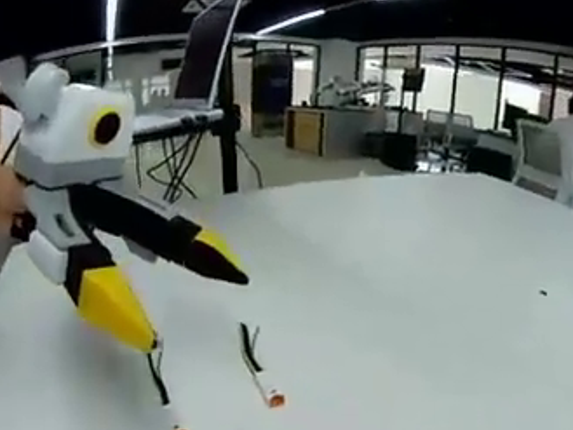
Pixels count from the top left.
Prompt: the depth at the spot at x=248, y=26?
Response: roughly 591 cm

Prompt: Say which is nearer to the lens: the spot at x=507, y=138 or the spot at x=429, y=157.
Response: the spot at x=507, y=138

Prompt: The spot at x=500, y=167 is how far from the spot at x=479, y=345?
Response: roughly 439 cm

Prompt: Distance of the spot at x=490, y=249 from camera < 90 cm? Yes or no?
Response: yes

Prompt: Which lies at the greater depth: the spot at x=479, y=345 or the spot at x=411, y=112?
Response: the spot at x=411, y=112

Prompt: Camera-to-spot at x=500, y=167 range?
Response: roughly 388 cm

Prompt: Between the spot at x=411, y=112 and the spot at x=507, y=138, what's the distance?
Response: roughly 160 cm

